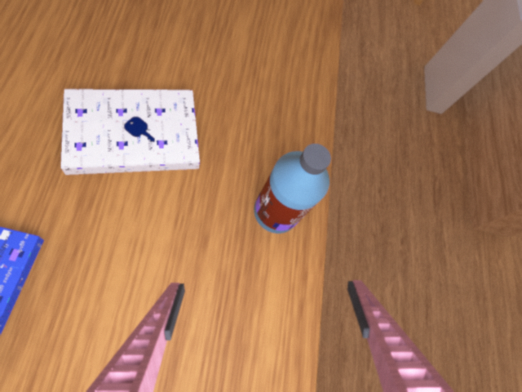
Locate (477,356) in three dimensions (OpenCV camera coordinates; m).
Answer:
(0.848, 0.627, 1.444)

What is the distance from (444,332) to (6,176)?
1.538 metres

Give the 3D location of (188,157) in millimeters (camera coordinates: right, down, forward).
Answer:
(-103, -54, 519)

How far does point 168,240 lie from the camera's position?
493 millimetres

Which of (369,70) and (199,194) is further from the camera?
(369,70)

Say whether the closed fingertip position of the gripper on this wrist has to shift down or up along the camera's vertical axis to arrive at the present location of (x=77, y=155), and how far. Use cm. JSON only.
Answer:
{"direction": "up", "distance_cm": 9.1}

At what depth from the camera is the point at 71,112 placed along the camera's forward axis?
0.508 m

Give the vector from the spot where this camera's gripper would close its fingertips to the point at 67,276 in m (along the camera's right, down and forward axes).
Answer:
(-0.239, 0.061, 0.297)

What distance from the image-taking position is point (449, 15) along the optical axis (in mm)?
2174

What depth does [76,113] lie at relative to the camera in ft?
1.669

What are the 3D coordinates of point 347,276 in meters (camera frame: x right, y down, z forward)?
(0.343, 0.317, 1.454)

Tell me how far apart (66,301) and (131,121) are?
0.812 ft

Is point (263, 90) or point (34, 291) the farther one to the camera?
point (263, 90)

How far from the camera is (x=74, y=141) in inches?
19.42

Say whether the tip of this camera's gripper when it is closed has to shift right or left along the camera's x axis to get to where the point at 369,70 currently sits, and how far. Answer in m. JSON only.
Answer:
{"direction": "right", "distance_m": 0.549}

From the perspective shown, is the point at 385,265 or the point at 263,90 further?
the point at 385,265

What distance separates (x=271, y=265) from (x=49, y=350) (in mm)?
281

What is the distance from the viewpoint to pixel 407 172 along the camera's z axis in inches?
66.78

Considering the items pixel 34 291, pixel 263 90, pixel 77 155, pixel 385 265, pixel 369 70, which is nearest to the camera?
pixel 34 291

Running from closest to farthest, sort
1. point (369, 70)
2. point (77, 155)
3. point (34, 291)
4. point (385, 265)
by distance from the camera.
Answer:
point (34, 291) < point (77, 155) < point (385, 265) < point (369, 70)

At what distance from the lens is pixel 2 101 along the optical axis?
1.691 ft

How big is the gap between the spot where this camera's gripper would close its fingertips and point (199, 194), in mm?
383

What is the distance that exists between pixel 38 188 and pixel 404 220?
1.450 metres

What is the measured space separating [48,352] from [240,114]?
40.9 centimetres

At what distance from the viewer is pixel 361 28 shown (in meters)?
1.980

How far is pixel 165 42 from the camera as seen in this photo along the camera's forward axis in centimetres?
60.9

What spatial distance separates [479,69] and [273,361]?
1.623 meters
